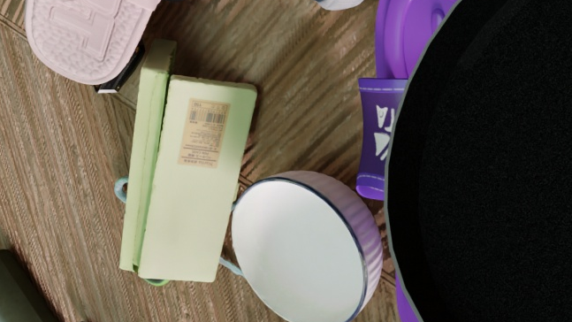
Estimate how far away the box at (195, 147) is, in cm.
66.1
